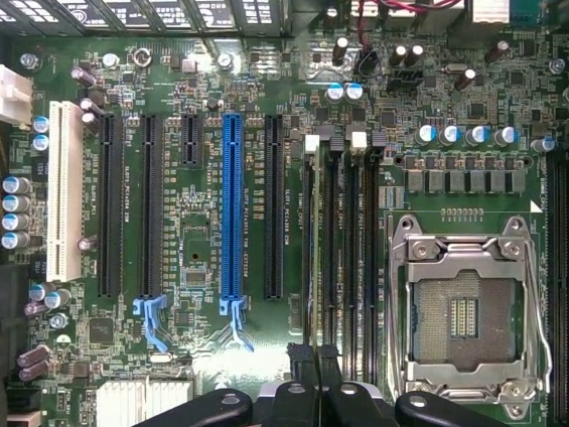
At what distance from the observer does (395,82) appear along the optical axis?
197 mm

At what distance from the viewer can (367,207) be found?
0.199 m

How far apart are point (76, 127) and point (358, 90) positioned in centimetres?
13.9

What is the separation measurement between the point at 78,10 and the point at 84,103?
0.041 metres

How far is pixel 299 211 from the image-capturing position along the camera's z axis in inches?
7.90

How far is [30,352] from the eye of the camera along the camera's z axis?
19.4 centimetres

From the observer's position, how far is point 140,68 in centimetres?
20.3

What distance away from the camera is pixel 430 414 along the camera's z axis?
0.089 meters

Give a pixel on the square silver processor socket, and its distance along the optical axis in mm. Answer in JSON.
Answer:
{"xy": [462, 311], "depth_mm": 196}

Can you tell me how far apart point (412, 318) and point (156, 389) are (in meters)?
0.130

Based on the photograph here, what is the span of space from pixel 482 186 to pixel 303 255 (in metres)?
0.096

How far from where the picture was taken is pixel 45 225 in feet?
0.664

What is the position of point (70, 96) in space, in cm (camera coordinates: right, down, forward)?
(-10.9, -6.0, 20.3)

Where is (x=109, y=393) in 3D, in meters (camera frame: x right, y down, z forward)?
(-0.084, 0.086, 0.192)

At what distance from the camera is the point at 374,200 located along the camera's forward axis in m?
0.199
